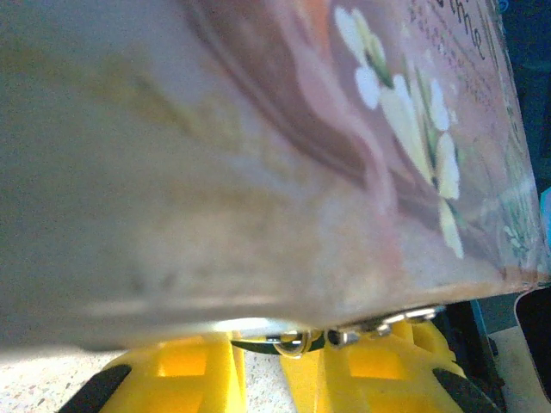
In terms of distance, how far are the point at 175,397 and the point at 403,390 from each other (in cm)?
3.9

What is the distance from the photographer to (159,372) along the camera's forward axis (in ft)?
0.198

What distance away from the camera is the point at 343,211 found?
4.4 cm

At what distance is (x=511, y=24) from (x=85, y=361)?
0.629 meters

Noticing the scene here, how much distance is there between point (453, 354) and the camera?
0.138m

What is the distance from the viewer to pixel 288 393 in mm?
305

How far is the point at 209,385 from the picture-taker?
0.187 feet

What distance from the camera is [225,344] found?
71 mm

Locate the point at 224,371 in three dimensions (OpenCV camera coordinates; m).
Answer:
(-0.010, 0.031, 0.062)

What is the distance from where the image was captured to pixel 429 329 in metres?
0.137

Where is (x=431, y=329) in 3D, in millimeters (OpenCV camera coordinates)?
(65, 51, 138)

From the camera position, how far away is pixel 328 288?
41 mm

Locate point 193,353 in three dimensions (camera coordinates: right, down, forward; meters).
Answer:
(-0.017, 0.031, 0.070)

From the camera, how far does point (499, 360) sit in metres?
0.150
